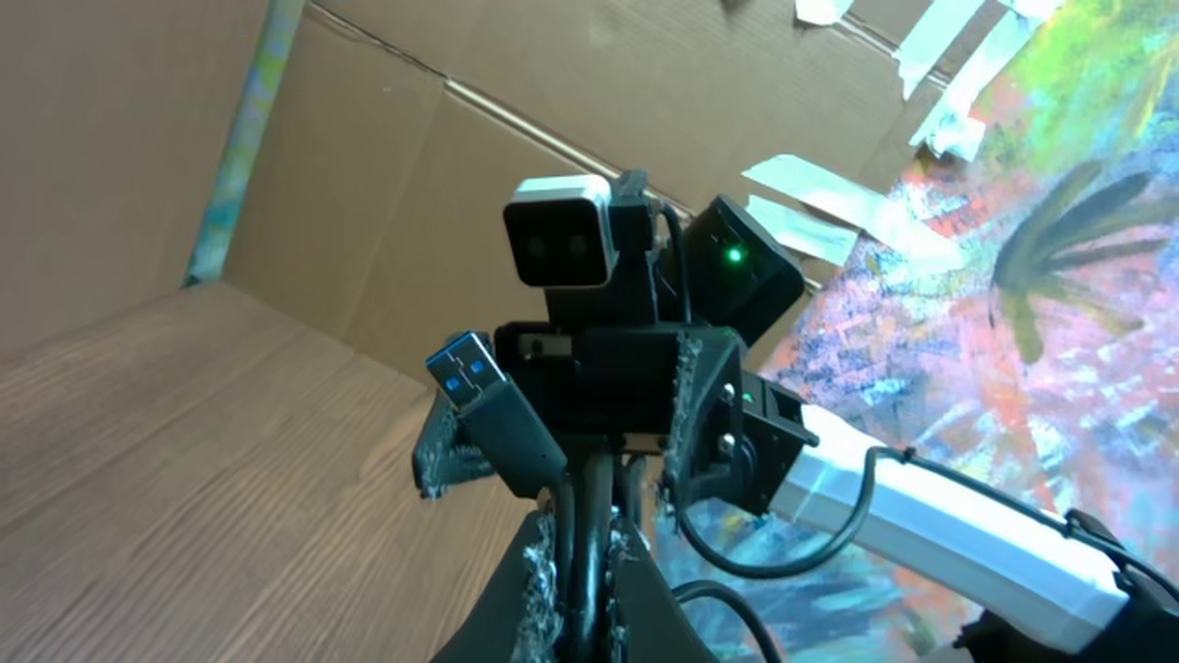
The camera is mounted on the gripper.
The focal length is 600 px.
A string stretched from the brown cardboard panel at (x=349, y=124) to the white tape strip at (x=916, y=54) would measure 30.0 inches.
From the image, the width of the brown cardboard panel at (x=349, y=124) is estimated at 8.4 inches.
